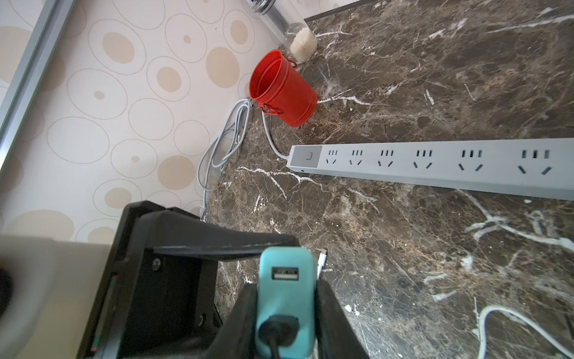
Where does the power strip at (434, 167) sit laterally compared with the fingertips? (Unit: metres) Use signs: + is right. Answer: 0.166
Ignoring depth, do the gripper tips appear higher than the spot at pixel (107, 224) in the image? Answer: no
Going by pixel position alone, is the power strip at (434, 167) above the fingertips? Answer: yes
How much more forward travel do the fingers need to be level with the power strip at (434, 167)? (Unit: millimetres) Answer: 147
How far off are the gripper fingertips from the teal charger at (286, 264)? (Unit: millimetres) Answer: 15
